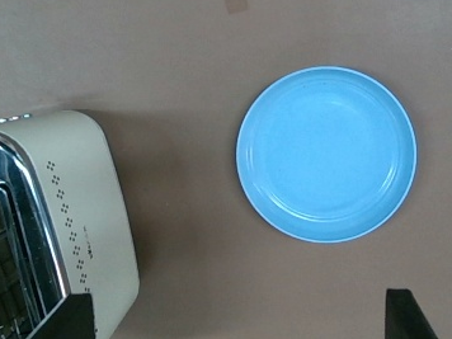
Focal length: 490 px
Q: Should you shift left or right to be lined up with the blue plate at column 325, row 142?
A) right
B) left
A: A)
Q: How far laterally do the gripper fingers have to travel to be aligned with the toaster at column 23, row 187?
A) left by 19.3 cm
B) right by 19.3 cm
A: A)
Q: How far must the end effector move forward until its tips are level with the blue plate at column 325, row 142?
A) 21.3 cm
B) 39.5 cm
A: B)
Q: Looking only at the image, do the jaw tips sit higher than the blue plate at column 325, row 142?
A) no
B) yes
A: A)
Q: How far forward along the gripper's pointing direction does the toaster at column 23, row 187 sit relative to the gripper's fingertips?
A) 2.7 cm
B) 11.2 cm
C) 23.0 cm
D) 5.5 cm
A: C)
